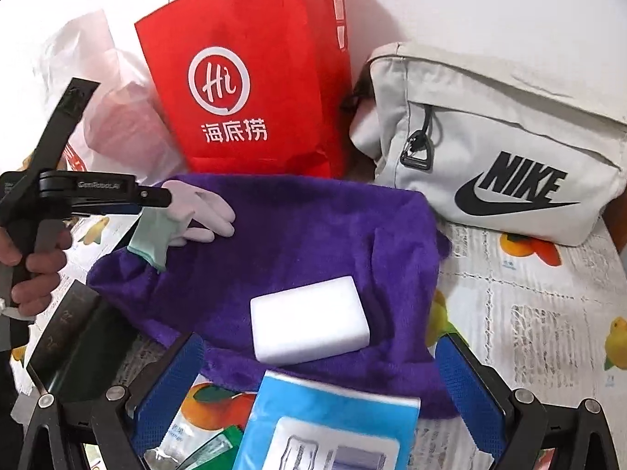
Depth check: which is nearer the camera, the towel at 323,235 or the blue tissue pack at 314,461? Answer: The blue tissue pack.
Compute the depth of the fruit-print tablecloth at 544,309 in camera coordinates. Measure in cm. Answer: About 20.4 cm.
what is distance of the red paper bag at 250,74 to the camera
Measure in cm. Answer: About 24.1 cm.
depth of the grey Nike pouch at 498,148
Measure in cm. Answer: About 20.8 cm.
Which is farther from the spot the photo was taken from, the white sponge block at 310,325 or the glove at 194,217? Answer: The glove.
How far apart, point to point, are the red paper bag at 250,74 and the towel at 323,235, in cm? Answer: About 18.6 cm.
